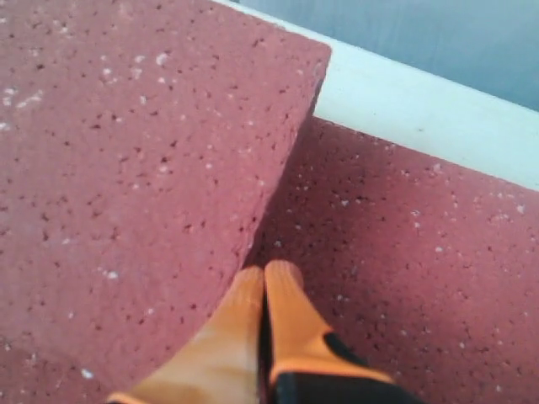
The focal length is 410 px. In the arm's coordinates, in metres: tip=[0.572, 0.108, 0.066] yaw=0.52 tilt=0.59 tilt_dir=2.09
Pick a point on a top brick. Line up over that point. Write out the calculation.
Top brick: at (126, 151)
Spot straight below the gripper: (266, 294)
Error right in the picture ≈ -0.043 m
Error up in the picture ≈ 0.040 m
Picture right, in the arm's axes = (cos(yaw), sin(yaw)) = (cos(0.52), sin(0.52)) = (0.868, 0.497)
Picture up, in the arm's axes = (-sin(yaw), cos(yaw)) = (-0.497, 0.868)
Move = error right × picture right + error up × picture up = -0.043 × (0.868, 0.497) + 0.040 × (-0.497, 0.868) = (-0.057, 0.013) m
Target = tip + move = (0.572, 0.108) + (-0.057, 0.013) = (0.515, 0.121) m
Distance to move = √((-0.057)² + 0.013²) = 0.058 m
Lined up to begin with (within 0.02 m)? 0.058 ≥ 0.02, so no
